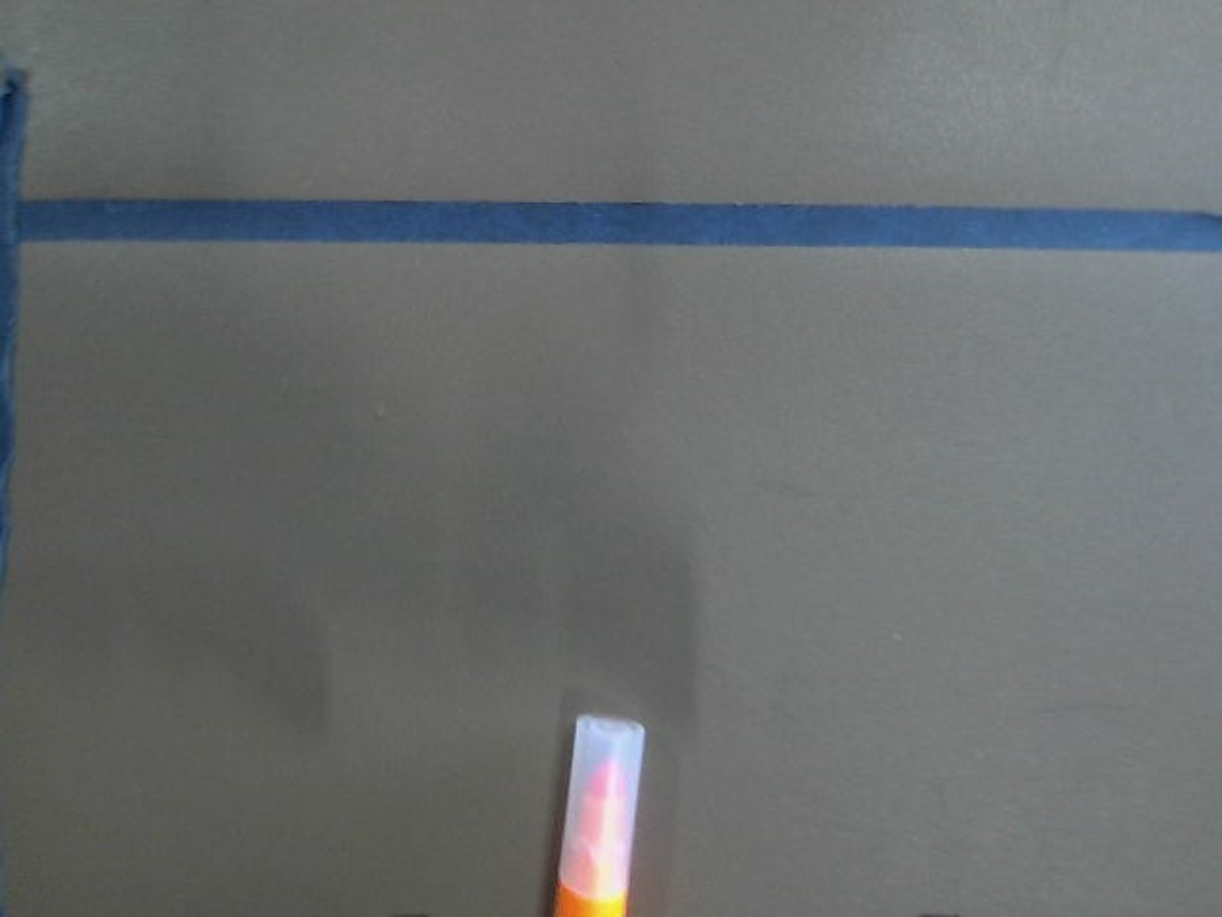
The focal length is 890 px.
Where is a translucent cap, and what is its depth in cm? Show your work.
Position in the image: (608, 746)
Edges: (568, 804), (634, 812)
Size in the image = sqrt((634 - 568)^2 + (812 - 804)^2) = 66 px
Real size ≈ 1.5 cm
Depth = focal length * real size / size in the image = 890 * 1.5 / 66 = 20.2 cm
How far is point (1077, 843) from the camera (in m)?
0.209
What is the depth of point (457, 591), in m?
0.210
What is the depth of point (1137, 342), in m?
0.214
